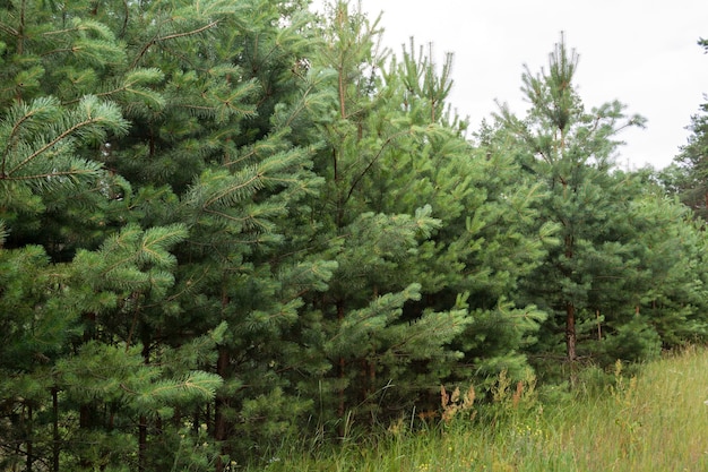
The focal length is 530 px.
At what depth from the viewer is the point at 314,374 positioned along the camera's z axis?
13.7 ft

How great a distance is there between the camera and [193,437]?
136 inches

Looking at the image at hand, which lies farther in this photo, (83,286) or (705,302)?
(705,302)

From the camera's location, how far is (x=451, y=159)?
613cm

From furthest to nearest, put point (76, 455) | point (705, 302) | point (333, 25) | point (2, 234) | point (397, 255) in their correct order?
point (705, 302)
point (333, 25)
point (397, 255)
point (76, 455)
point (2, 234)

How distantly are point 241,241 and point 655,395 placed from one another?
5.28 metres

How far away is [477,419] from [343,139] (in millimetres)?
3119

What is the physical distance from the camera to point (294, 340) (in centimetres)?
455

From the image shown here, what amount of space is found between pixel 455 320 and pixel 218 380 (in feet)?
7.34

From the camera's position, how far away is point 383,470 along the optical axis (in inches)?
149

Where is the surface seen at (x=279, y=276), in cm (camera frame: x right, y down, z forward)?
(-51, 28, 363)

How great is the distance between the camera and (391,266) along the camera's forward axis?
178 inches

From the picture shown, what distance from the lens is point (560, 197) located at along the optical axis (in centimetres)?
710

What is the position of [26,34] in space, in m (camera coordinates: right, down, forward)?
(-1.66, -1.02, 2.69)

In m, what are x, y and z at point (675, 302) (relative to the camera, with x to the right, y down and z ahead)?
(7.87, 1.63, 12.95)

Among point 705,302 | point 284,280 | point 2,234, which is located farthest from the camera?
point 705,302

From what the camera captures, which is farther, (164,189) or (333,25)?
(333,25)

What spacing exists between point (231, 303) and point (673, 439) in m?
3.62

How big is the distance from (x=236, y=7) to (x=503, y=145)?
15.8ft

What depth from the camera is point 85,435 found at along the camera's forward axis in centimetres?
292

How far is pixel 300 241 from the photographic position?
4188 millimetres

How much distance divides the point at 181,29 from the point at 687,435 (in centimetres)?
497

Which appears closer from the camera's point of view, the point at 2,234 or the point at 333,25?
the point at 2,234
